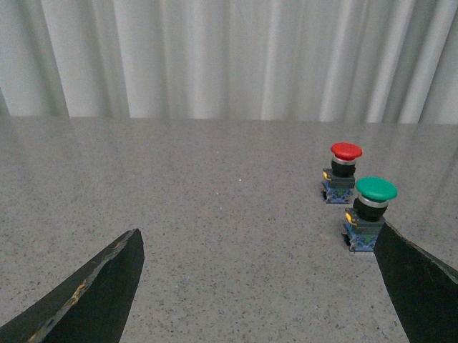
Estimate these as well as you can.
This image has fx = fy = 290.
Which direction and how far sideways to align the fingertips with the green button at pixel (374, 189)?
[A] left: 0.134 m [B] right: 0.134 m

[B]

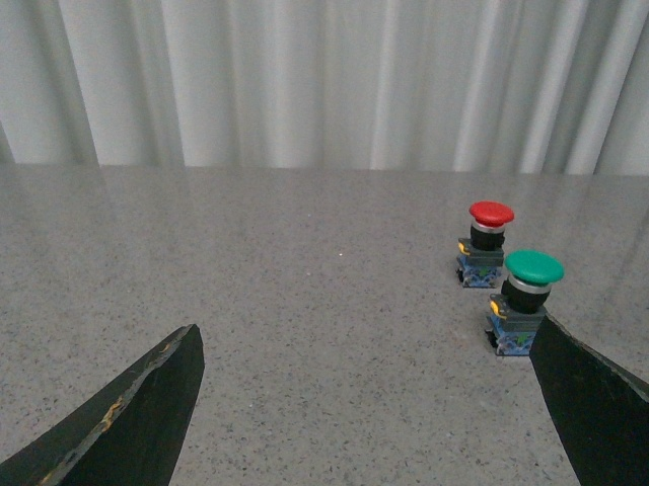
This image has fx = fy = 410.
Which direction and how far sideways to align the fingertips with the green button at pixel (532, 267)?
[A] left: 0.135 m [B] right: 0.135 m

[B]

